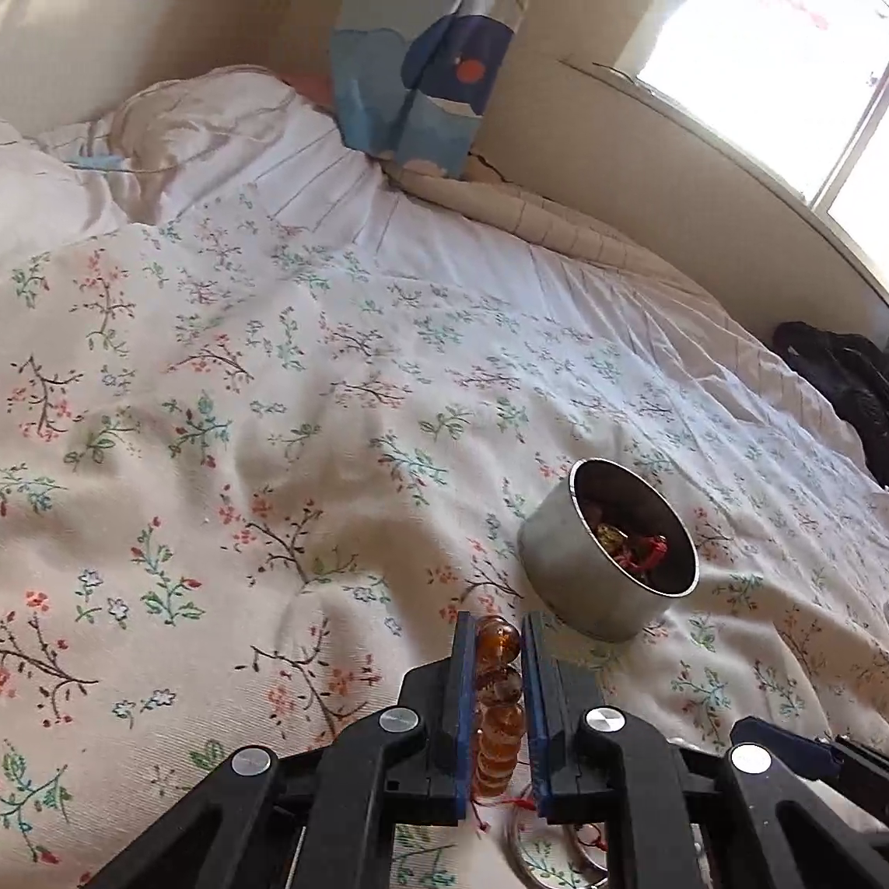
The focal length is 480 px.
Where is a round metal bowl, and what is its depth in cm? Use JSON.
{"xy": [579, 581], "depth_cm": 23.9}
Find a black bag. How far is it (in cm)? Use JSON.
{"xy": [843, 366], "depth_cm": 84.8}
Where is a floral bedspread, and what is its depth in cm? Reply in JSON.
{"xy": [199, 479], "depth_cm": 20.5}
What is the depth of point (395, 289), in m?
0.435
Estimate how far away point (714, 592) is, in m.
0.311
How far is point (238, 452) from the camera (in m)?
0.234
